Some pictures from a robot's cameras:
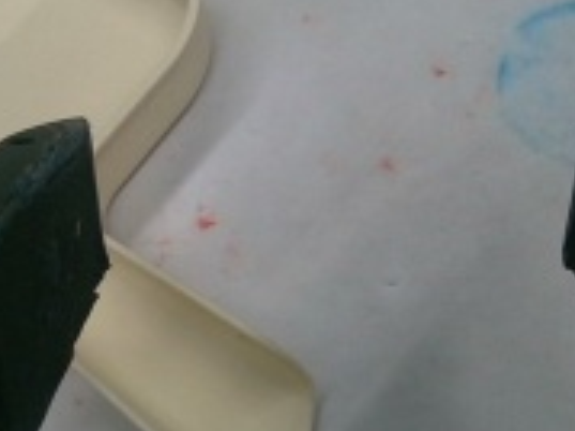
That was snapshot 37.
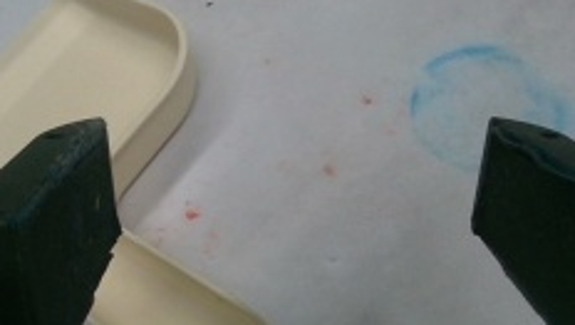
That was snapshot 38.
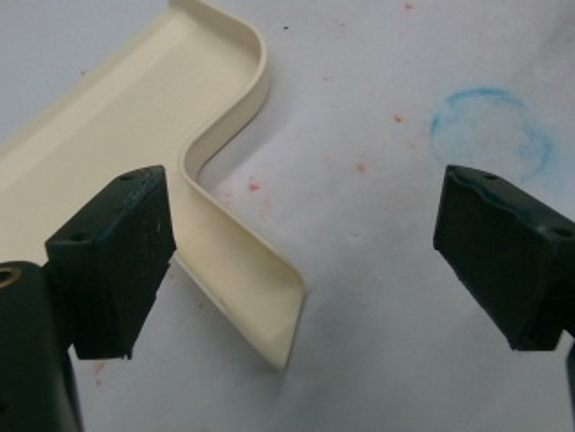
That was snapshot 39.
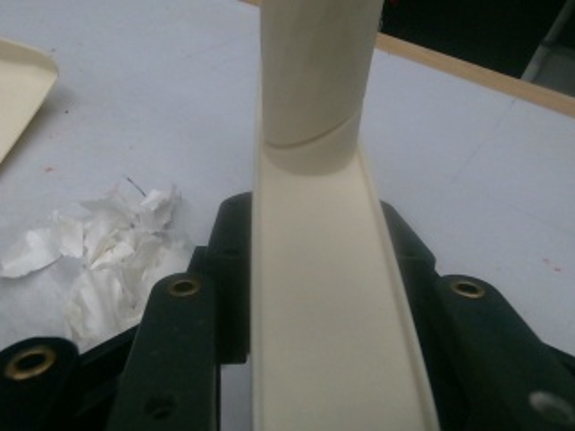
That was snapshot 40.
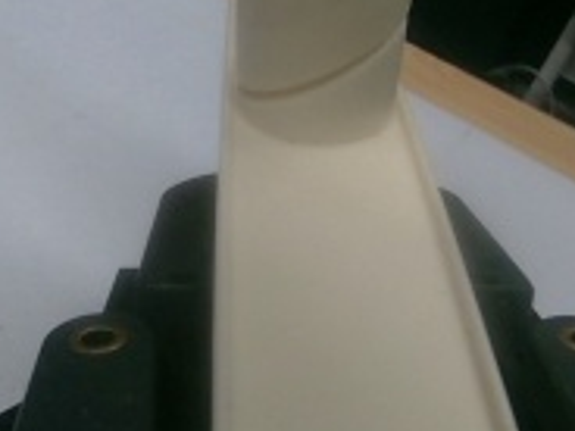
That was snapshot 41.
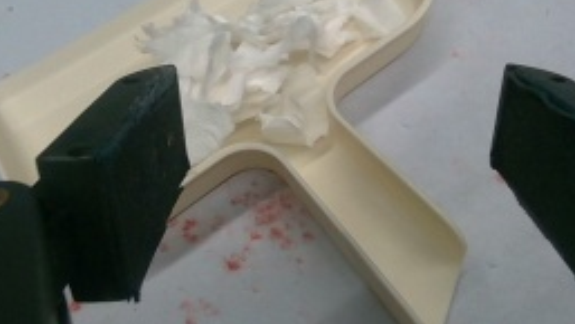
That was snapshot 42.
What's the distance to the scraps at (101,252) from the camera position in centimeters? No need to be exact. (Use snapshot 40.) 16
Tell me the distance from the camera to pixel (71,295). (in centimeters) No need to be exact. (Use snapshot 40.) 15
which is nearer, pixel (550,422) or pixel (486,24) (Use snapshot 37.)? pixel (550,422)
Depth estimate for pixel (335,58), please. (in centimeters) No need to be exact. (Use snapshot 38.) 20
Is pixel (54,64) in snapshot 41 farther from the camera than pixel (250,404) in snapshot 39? yes
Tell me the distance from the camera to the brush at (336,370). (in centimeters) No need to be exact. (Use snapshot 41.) 7
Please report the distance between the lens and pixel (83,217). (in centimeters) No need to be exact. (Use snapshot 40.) 19
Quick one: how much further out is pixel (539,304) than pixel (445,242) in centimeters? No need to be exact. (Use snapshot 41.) 17
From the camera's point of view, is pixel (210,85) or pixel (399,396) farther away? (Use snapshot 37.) pixel (210,85)
